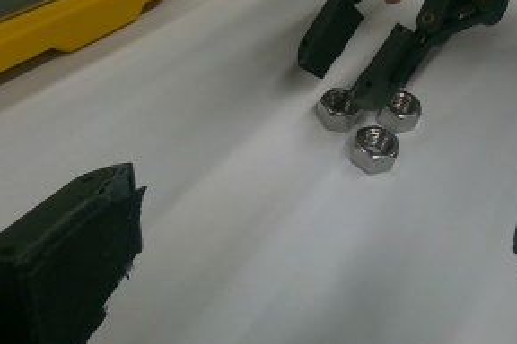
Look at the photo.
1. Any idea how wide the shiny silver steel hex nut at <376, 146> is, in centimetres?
2.1
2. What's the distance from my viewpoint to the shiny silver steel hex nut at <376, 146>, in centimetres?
19.3
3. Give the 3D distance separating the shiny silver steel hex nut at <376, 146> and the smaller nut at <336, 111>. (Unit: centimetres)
2.8
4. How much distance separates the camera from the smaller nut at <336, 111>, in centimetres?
20.5
